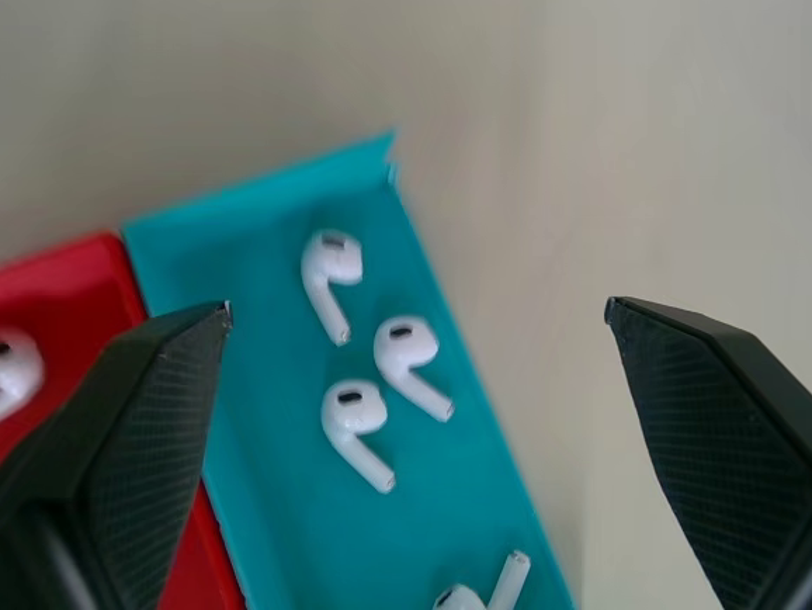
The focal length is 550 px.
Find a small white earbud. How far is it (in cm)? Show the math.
Pixel: (353, 409)
Opposite edges: (350, 379), (361, 474)
Apparent span = sqrt((361 - 350)^2 + (474 - 379)^2) = 96 px
True span ≈ 3.2 cm
Depth = focal length * true span / apparent span = 550 * 3.2 / 96 = 18.3 cm
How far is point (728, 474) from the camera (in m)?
0.068
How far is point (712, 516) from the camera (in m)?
0.072
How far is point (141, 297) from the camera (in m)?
0.177
